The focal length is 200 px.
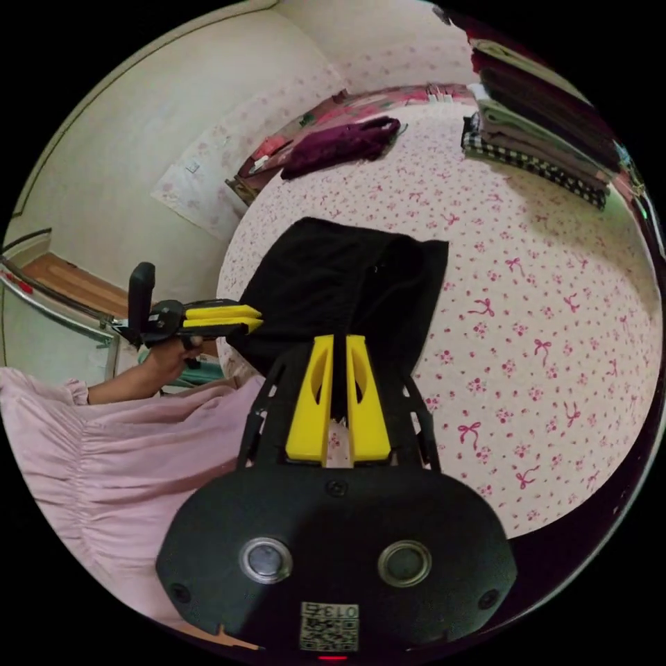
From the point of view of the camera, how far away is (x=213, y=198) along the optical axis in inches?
62.23

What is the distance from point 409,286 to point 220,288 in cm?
66.6

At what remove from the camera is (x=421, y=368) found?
0.921ft

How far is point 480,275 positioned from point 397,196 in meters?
0.29

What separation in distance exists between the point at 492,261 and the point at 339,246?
30.7 centimetres

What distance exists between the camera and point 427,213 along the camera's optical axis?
343mm

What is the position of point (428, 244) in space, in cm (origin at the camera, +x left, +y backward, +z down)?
(-18.0, -31.4, -17.3)

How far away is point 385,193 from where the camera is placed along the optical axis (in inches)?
16.31

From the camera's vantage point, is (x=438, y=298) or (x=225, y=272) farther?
(x=225, y=272)

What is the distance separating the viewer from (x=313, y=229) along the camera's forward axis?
470 millimetres

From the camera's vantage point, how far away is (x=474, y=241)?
0.28 meters

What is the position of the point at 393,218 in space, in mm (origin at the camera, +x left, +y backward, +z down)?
(-140, -380, -266)

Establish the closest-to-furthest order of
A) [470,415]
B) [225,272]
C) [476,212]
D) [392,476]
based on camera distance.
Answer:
[392,476]
[470,415]
[476,212]
[225,272]

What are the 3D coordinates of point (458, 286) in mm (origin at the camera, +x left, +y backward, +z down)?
(-212, -282, -86)

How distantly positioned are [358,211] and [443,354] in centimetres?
39.8

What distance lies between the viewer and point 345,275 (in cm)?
37.4

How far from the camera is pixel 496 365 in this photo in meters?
0.23

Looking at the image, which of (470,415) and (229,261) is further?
(229,261)

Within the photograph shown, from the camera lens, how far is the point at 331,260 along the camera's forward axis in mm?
402

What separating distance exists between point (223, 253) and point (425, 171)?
7.698 ft

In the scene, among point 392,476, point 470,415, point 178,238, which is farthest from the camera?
point 178,238

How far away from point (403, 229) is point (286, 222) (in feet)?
1.31

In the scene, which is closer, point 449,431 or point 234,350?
point 449,431
